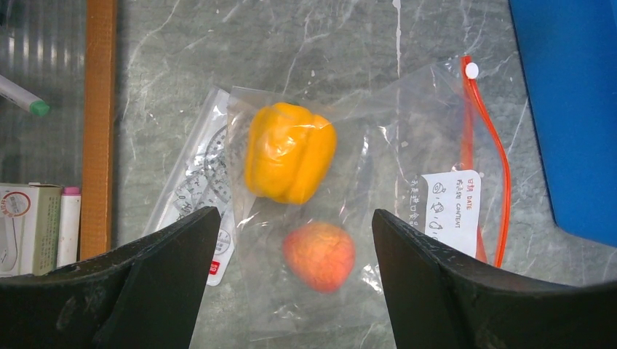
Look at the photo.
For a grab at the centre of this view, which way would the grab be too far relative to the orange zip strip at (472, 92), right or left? Left.
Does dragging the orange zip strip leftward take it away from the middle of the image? No.
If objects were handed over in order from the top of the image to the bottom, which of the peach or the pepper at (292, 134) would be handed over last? The peach.
